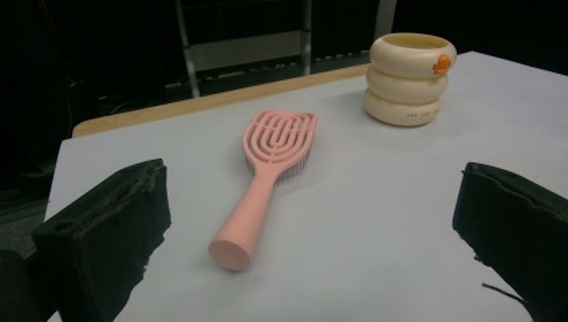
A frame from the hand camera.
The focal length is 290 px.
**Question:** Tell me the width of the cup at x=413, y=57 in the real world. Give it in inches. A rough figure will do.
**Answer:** approx. 4 in

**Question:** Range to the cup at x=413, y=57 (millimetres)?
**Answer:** approx. 334 mm

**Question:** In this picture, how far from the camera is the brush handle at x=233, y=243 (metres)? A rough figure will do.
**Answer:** approx. 0.20 m

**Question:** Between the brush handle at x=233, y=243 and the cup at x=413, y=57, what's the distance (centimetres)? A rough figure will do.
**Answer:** approx. 29 cm

